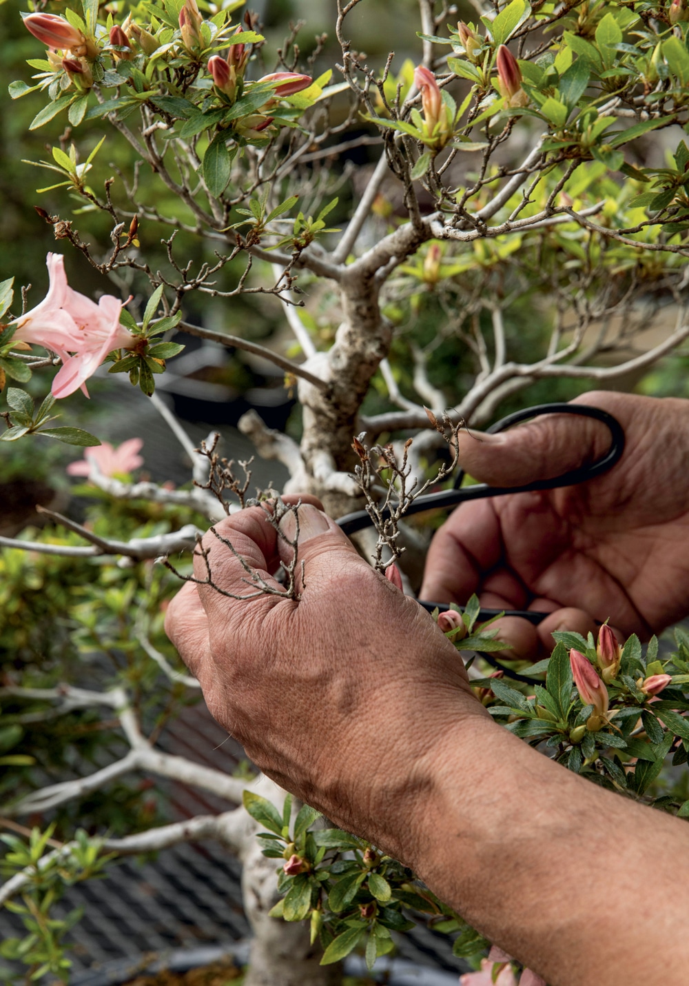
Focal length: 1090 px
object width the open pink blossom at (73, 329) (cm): 4.9
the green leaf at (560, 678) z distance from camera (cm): 38.7
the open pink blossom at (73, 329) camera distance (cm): 37.3
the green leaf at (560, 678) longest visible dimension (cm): 2.7
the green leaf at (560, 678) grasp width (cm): 0.9
